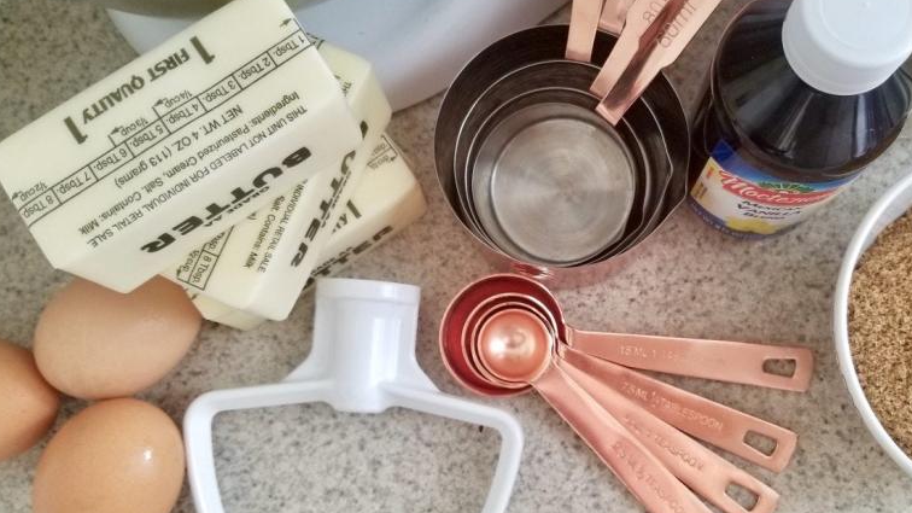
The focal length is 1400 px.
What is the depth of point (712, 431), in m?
0.50
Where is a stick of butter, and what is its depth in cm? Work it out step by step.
Location: (175, 143)
Edge pixels: (30, 229), (320, 59)
Apparent span = √((320 − 30)² + (229 − 59)²) = 336 px
Real span ≈ 10.0 cm
Depth = focal length × real span / apparent span = 1400 × 10.0 / 336 = 41.7 cm
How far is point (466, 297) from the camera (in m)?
0.50
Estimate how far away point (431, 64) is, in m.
0.49
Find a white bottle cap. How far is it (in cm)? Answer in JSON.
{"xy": [854, 22], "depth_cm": 38.8}
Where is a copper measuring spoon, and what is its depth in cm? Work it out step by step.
Location: (661, 347)
Edge pixels: (459, 293), (808, 383)
Apparent span = √((808 − 459)² + (383 − 293)²) = 360 px
Real span ≈ 12.9 cm
Depth = focal length × real span / apparent span = 1400 × 12.9 / 360 = 50.2 cm
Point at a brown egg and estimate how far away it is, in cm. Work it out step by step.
Location: (114, 337)
Edge pixels: (34, 355), (202, 319)
Apparent span = √((202 − 34)² + (355 − 319)²) = 172 px
Real span ≈ 5.8 cm
Depth = focal length × real span / apparent span = 1400 × 5.8 / 172 = 47.2 cm
